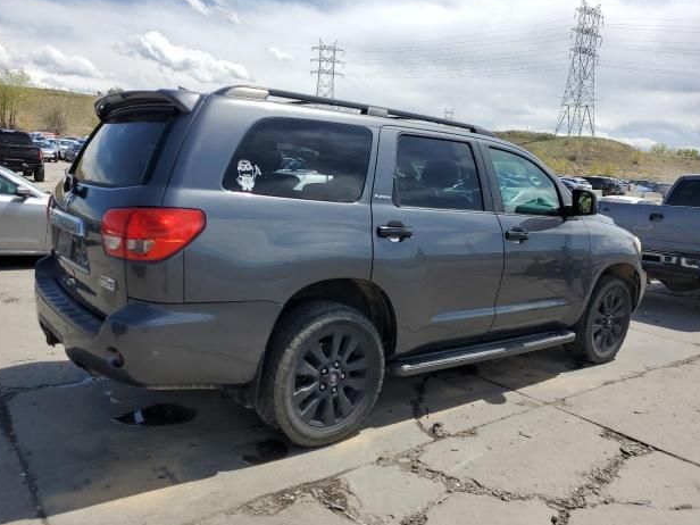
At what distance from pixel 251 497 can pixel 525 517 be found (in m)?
1.36

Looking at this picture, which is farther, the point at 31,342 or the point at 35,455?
the point at 31,342

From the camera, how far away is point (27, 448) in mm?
3402

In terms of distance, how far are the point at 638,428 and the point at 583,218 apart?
5.81 feet

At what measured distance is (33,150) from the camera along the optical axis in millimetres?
22640

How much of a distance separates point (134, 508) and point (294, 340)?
3.66 feet

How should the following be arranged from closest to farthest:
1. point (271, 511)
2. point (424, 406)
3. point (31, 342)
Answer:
point (271, 511), point (424, 406), point (31, 342)

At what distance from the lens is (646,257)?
8240mm

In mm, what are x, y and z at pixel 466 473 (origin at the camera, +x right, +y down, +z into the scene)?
(653, 1181, 3471)

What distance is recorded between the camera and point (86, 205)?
3339mm

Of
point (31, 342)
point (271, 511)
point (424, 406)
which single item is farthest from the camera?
point (31, 342)

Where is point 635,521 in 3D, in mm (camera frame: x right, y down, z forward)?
(1440, 1302, 3126)

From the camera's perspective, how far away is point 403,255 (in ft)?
12.2

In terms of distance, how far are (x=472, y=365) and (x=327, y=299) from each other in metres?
2.20

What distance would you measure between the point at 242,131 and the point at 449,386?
2685 millimetres

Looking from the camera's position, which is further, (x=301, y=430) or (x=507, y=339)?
(x=507, y=339)

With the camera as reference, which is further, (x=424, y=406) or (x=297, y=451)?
(x=424, y=406)

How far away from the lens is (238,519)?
288 centimetres

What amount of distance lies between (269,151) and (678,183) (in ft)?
27.4

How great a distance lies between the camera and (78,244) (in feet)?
11.1

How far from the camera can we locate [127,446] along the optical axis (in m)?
3.53

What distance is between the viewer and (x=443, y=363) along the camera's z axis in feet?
13.3

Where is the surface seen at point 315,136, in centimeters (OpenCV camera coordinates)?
(-20, -72, 352)
